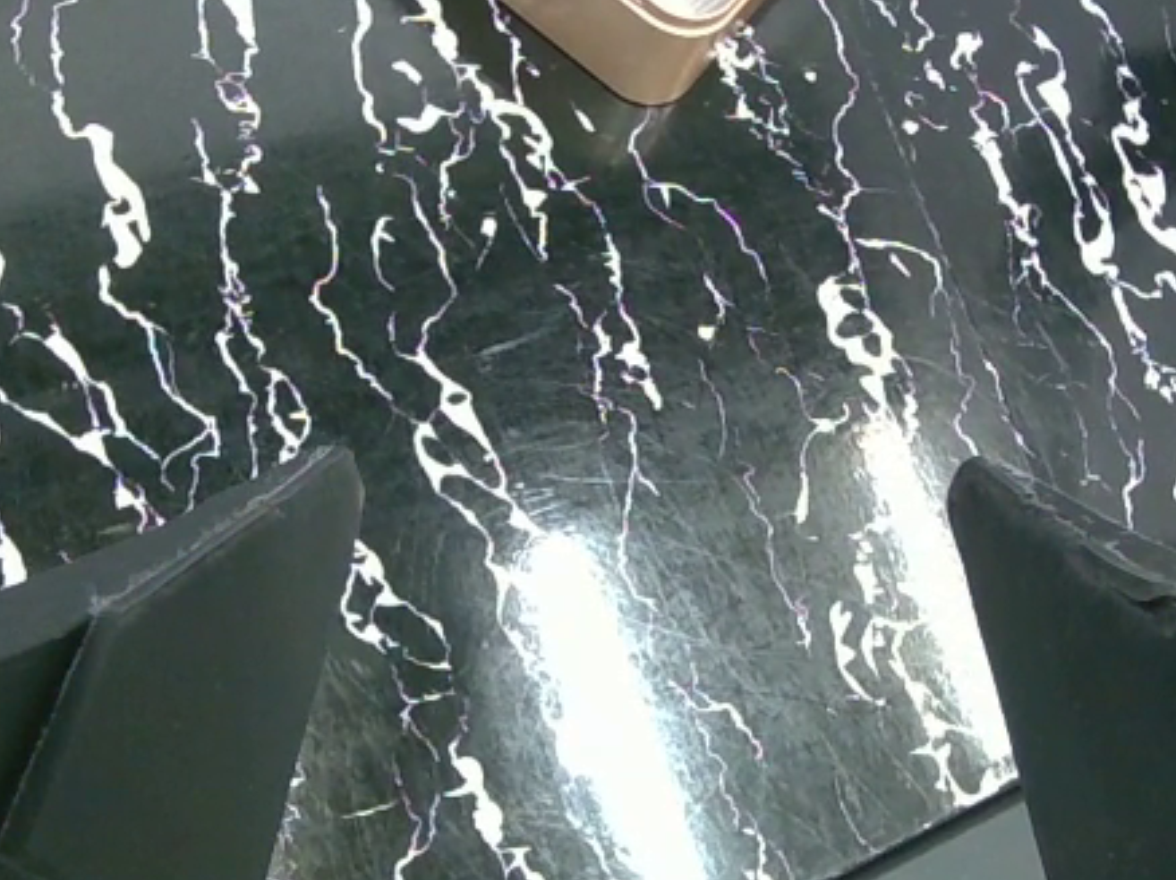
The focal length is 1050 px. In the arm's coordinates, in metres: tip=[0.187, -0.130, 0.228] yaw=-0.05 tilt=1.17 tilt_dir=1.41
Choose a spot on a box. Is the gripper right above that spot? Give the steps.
Box: pixel (645, 49)
Where the gripper would land: (485, 584)
Gap right in the picture ≈ 0.042 m
Gap up in the picture ≈ 0.189 m
Picture right, in the arm's axes = (cos(yaw), sin(yaw)) = (cos(-0.05), sin(-0.05)) = (0.999, -0.050)
Picture up, in the arm's axes = (-sin(yaw), cos(yaw)) = (0.050, 0.999)
Move = gap right × picture right + gap up × picture up = 0.042 × (0.999, -0.050) + 0.189 × (0.050, 0.999) = (0.051, 0.187) m
Target = tip + move = (0.187, -0.130) + (0.051, 0.187) = (0.238, 0.057) m
Distance to move = √(0.051² + 0.187²) = 0.194 m
Lined up (within 0.02 m)? 0.194 ≥ 0.02, so no
